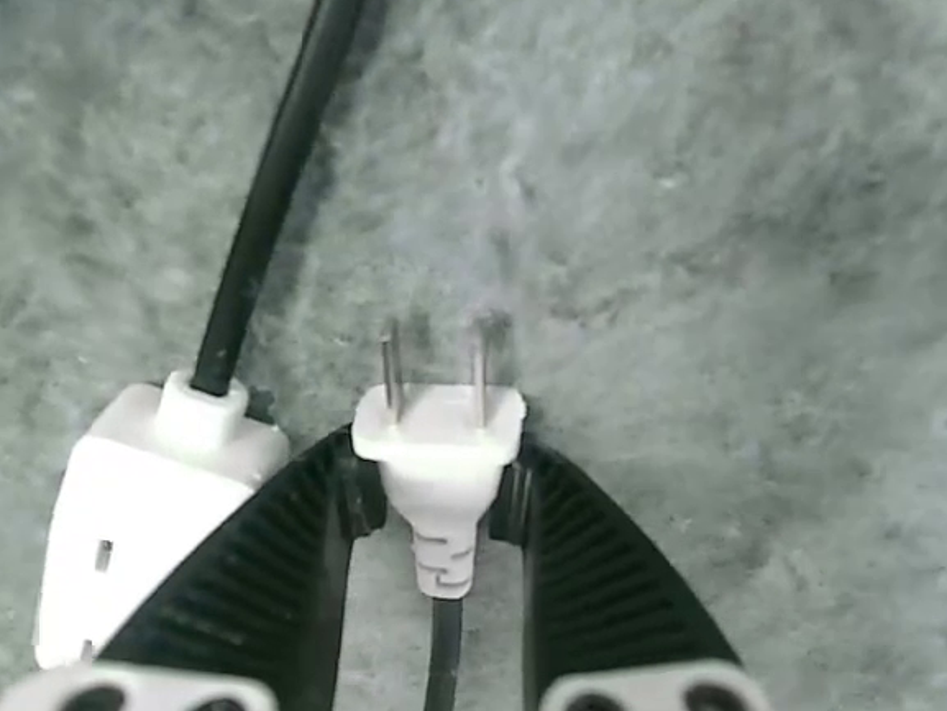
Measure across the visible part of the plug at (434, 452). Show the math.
True size ≈ 2.3 cm
Edge pixels: (352, 424), (501, 476)
Size in the image = √((501 - 352)² + (476 - 424)²) = 158 px
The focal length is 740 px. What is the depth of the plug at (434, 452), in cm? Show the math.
Depth = focal length × true size / size in the image = 740 × 2.3 / 158 = 10.8 cm
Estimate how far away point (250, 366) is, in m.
0.116
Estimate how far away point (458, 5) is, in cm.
9.0
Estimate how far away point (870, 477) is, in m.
0.119
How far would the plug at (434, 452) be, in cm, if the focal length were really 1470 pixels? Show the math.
Depth = focal length × true size / size in the image = 1470 × 2.3 / 158 = 21.4 cm
